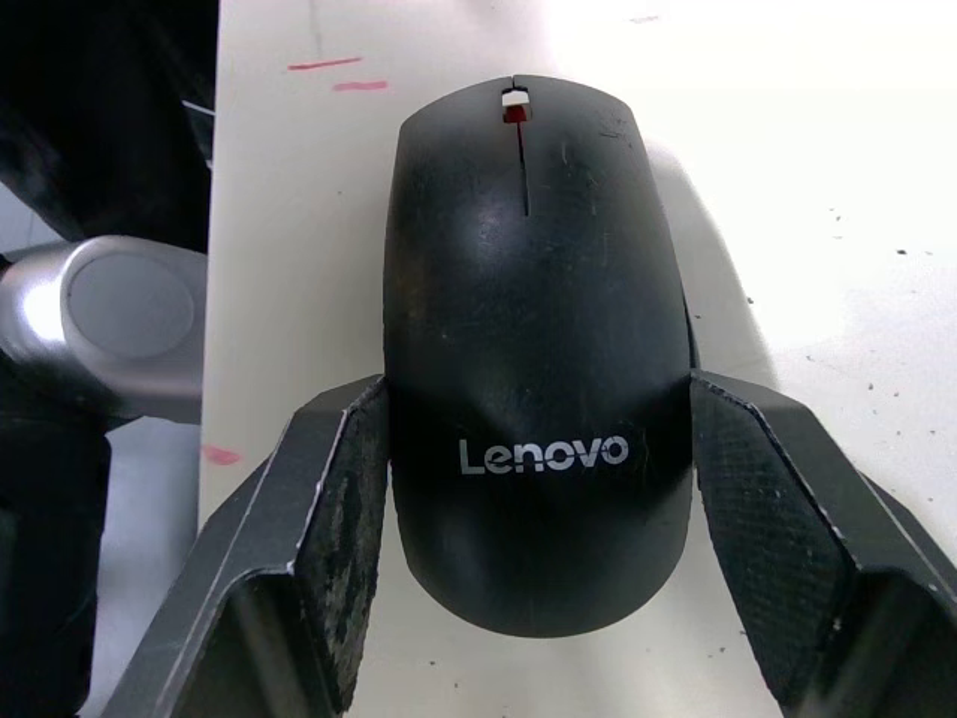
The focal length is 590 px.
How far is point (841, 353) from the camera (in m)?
0.134
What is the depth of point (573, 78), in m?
0.165
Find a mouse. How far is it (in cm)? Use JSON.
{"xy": [540, 340], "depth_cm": 8.9}
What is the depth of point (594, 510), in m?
0.086
